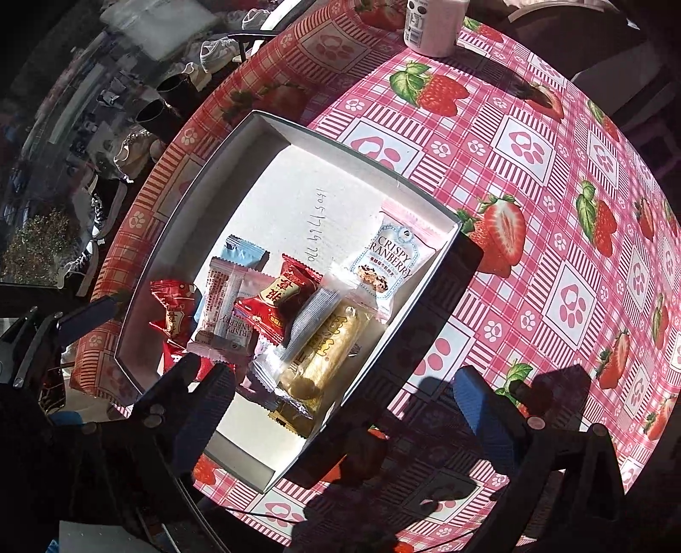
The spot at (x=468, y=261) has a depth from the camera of 8.5 in.
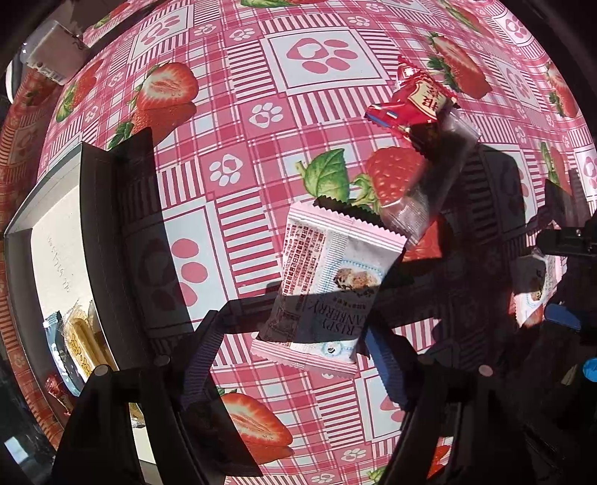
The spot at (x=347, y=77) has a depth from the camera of 4.4 in.
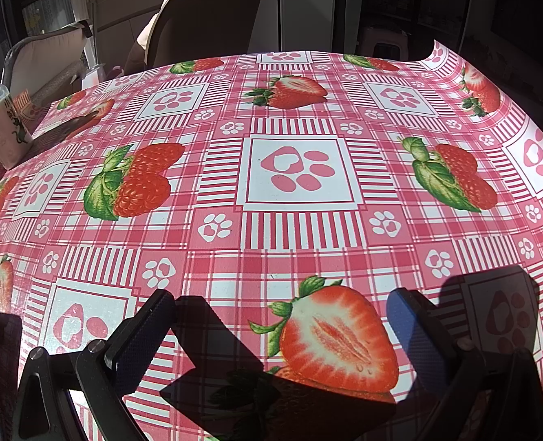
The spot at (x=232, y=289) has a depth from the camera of 4.7 in.
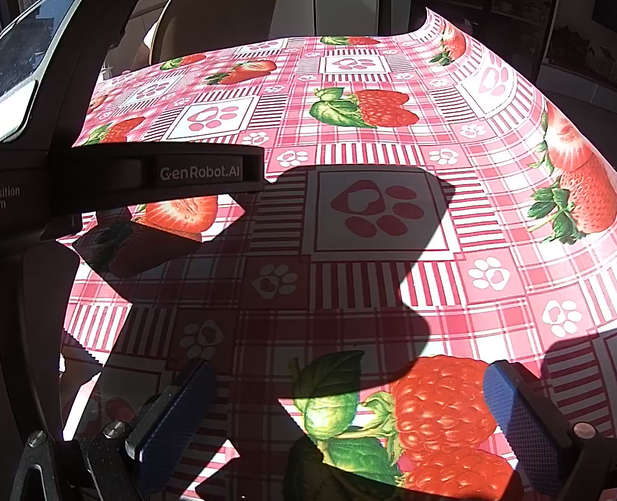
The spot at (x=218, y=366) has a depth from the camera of 4.6 in.
